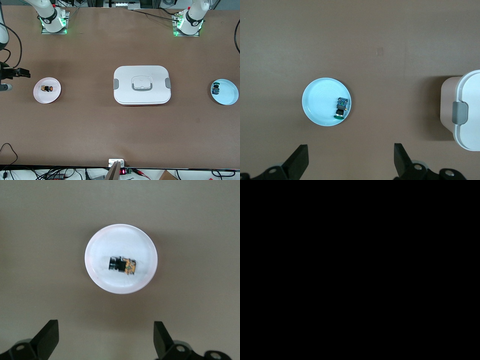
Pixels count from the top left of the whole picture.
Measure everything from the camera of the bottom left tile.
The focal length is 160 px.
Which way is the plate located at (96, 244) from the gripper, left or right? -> left
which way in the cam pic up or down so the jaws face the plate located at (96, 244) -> up
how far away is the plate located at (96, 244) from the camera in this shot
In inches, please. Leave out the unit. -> 16.4
